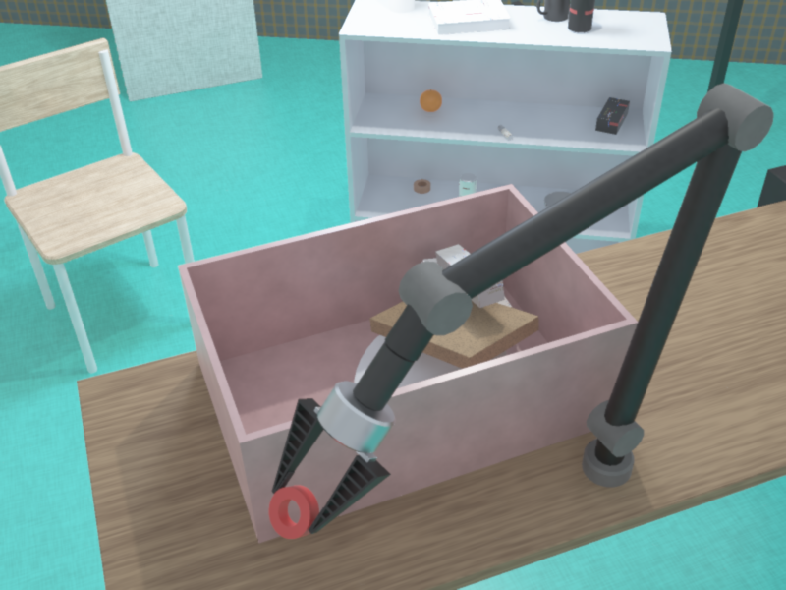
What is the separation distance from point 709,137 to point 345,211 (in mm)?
2511

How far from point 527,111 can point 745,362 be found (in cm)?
139.2

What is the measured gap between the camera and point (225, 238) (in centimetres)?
334.4

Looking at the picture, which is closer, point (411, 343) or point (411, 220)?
point (411, 343)

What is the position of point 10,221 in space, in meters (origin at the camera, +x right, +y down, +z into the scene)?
(-1.472, -0.282, 3.452)

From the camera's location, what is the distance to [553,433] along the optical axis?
141.0cm

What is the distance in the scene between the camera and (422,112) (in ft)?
9.07

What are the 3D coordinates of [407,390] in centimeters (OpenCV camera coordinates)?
(1.9, 13.0, 122.1)

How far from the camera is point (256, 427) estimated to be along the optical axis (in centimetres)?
146.3

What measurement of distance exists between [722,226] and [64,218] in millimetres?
1841

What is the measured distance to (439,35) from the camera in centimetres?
246.6

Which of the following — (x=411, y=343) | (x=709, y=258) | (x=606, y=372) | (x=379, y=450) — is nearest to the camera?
(x=411, y=343)

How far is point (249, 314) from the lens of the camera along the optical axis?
1.54m

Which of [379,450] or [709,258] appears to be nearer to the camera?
[379,450]

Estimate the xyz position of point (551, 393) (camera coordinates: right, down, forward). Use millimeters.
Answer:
(238, 148, 1345)

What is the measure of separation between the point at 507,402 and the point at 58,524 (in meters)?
1.57

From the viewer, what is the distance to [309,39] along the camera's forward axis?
15.266ft

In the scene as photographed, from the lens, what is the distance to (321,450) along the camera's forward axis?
4.020ft

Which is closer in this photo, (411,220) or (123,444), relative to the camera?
(123,444)

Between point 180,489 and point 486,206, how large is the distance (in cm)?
70.7

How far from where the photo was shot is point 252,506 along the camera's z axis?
1.24 meters

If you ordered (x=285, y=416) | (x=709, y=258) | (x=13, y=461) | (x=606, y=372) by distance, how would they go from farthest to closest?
(x=13, y=461)
(x=709, y=258)
(x=285, y=416)
(x=606, y=372)

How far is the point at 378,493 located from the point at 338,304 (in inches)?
15.63
